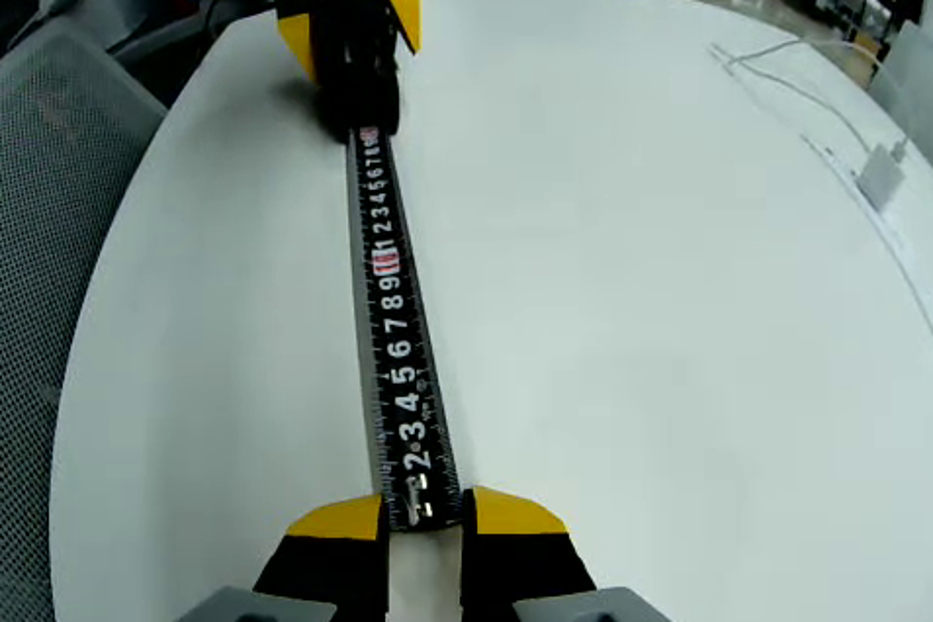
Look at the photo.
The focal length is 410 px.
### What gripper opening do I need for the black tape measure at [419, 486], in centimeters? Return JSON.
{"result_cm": 2.4}

